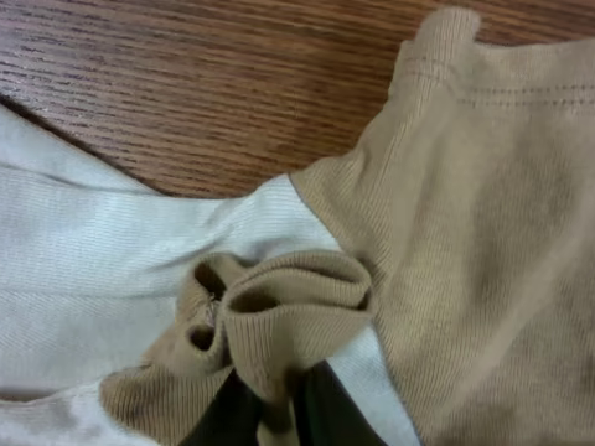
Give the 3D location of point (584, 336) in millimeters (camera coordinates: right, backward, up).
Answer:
(72, -102, -29)

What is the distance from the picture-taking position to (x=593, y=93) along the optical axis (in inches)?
3.69

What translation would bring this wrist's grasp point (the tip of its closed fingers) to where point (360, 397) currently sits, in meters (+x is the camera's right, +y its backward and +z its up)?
(0.018, -0.006, -0.009)

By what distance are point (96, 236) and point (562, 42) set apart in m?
0.12

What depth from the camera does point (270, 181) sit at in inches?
3.77

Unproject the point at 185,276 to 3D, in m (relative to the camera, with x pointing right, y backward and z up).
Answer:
(-0.027, -0.097, -0.013)

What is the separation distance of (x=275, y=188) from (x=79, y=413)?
0.07m

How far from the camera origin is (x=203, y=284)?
0.318ft

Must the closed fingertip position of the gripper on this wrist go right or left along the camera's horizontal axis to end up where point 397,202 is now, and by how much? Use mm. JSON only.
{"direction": "right", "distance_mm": 25}

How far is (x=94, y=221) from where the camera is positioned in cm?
9.5

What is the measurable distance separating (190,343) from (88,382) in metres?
0.03

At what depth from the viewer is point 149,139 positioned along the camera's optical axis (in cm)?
9.6

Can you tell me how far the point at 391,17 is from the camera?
3.76 inches

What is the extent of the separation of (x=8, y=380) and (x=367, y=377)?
9.0cm

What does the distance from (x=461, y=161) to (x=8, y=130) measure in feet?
0.36

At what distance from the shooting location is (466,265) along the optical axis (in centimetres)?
9.9

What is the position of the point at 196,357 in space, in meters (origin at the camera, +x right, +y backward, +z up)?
(-0.024, -0.093, -0.031)

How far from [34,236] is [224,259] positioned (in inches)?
1.82

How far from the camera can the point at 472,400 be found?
10.2cm

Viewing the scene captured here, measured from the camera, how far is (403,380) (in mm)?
100

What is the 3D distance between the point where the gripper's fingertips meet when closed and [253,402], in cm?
2.6
